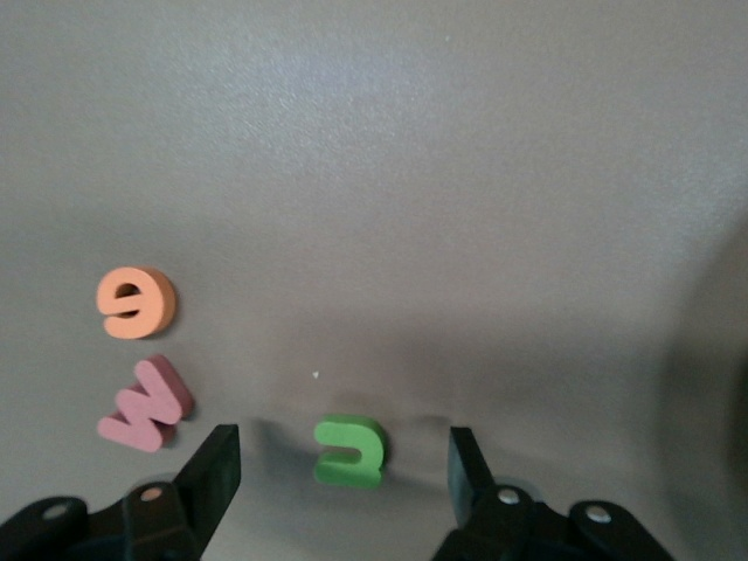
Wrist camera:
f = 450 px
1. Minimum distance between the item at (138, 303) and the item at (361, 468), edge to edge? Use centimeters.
6.4 centimetres.
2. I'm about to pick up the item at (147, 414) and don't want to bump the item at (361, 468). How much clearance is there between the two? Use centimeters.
4.7 centimetres.
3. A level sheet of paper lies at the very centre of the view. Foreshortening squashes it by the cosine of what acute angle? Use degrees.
9°.
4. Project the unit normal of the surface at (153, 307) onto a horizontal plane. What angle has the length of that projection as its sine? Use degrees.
5°.
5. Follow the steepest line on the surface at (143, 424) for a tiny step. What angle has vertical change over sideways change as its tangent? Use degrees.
2°.
